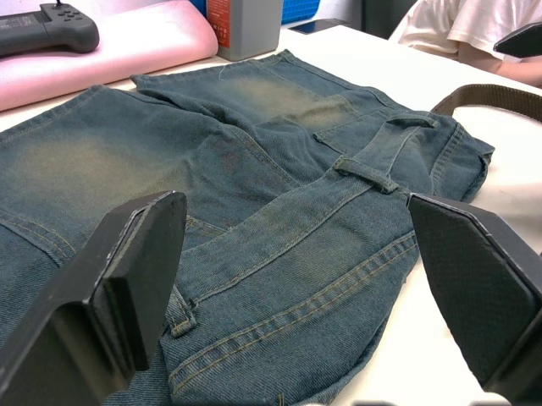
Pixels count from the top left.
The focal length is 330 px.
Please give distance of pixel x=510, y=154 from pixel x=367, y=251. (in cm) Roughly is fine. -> about 29 cm
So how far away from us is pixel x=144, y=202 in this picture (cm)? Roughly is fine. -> about 8 cm
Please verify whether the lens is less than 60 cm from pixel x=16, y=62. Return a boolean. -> true
